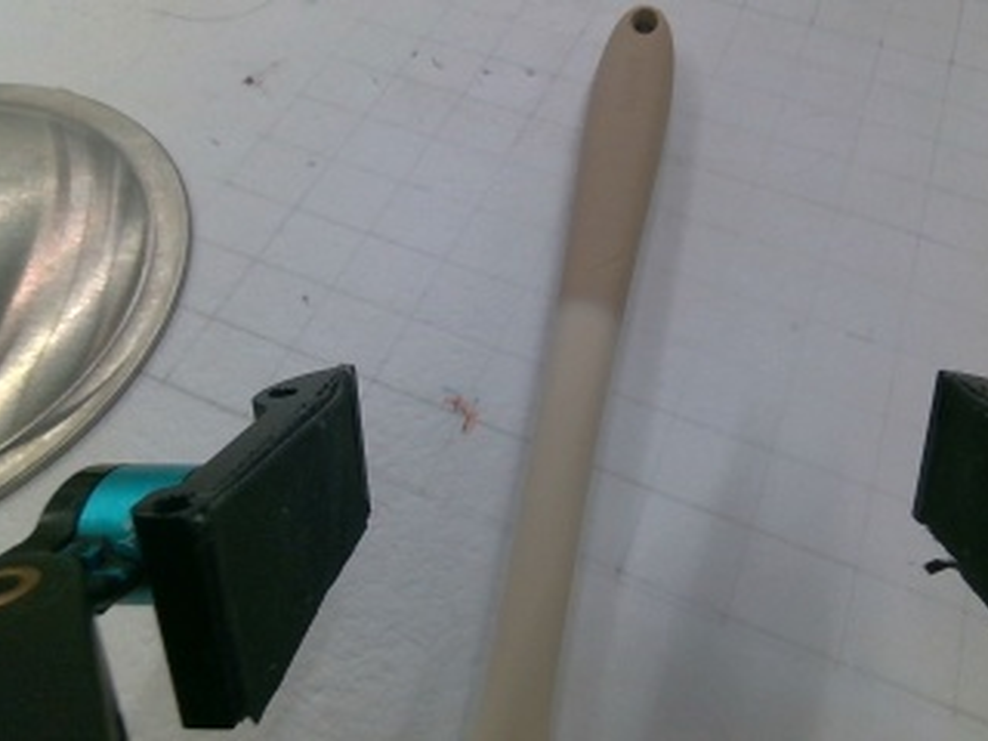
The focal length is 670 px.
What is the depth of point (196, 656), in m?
0.06
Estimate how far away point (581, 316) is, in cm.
17.3
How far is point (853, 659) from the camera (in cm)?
13.8
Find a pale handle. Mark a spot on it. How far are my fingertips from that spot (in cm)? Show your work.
Where the fingertips would meet: at (631, 414), depth ≈ 11.4 cm
Pale handle: at (634, 69), depth ≈ 19.7 cm
Ahead = object depth - fingertip depth = 19.7 - 11.4 = 8.3 cm
Right of the fingertips ≈ 0.8 cm
Down from the fingertips ≈ -9.6 cm
Distance = √(ahead² + right² + down²) = √(8.3² + 0.8² + (-9.6)²) = 12.7 cm
